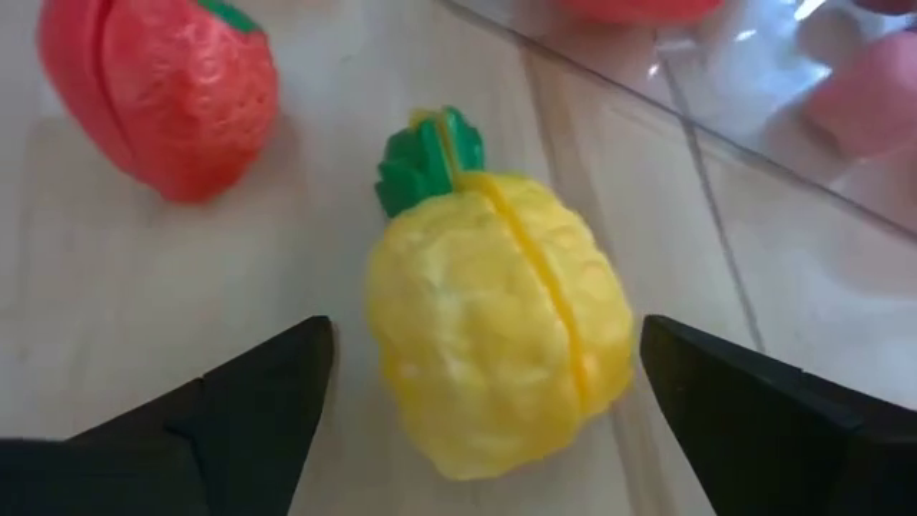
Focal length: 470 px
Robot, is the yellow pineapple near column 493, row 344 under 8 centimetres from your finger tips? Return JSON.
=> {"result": true}
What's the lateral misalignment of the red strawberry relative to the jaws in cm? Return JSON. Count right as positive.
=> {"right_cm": -6.7}
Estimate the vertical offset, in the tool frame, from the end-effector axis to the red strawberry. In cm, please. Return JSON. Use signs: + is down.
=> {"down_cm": -5.4}
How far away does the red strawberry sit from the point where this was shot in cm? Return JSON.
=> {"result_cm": 8.7}
